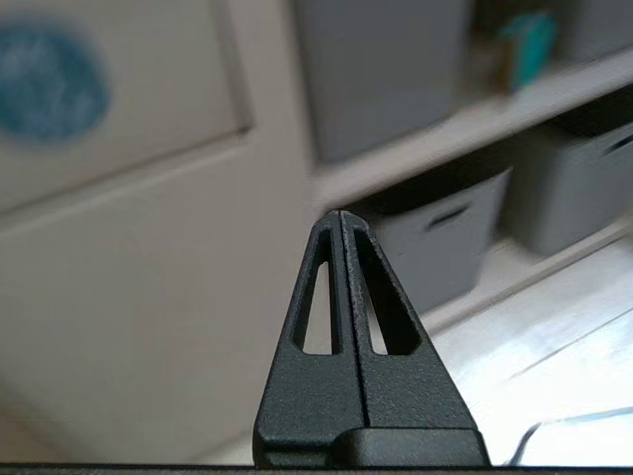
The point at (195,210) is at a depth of 44cm.
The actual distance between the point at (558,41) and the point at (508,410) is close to 62cm.
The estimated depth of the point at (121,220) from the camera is 41cm.
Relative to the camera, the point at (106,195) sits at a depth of 39cm.
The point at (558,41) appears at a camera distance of 69cm.
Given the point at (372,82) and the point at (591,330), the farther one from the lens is the point at (591,330).
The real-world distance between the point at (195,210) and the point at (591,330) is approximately 80cm.
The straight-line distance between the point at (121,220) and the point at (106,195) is 3cm.
